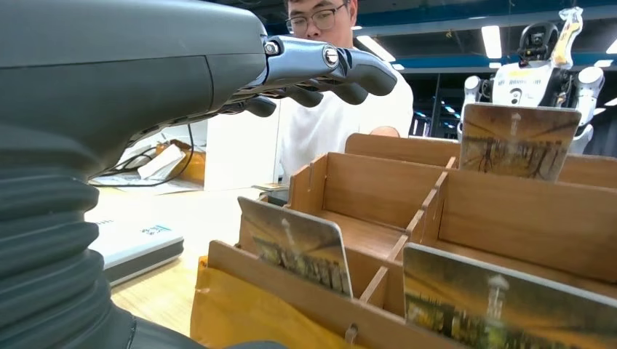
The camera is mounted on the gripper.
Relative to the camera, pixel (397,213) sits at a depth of twenty-four centimetres.
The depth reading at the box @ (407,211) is twenty-three centimetres.
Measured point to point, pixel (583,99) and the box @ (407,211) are one hundred eighty-nine centimetres apart.
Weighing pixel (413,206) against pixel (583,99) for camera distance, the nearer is pixel (413,206).
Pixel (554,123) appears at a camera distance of sixteen centimetres.
